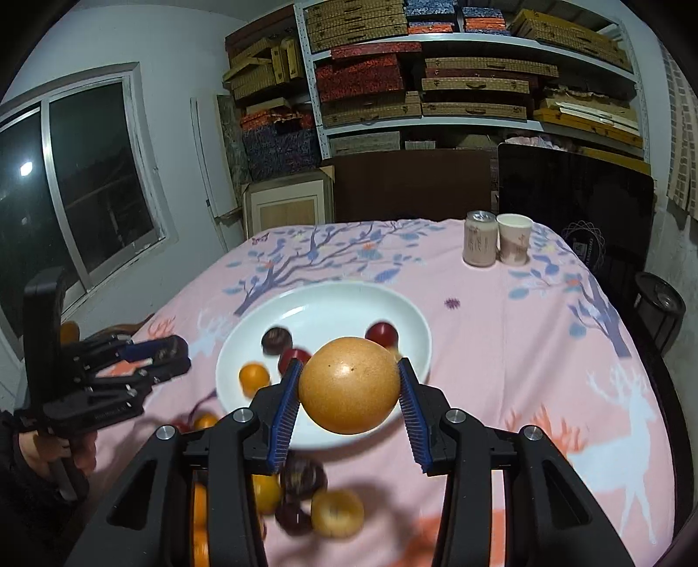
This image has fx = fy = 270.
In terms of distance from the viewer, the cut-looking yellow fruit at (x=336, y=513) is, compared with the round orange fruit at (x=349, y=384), farther.
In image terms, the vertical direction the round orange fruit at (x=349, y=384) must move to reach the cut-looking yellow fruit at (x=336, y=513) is down.
